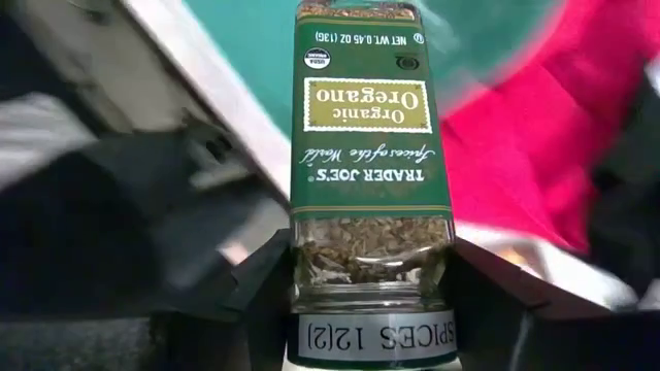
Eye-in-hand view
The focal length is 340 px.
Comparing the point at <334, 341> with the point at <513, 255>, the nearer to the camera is the point at <334, 341>.
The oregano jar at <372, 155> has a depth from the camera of 88 millimeters.
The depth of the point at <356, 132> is 90 millimeters.
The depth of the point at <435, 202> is 84 millimeters.
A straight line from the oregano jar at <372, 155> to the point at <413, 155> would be 11 millimeters long.
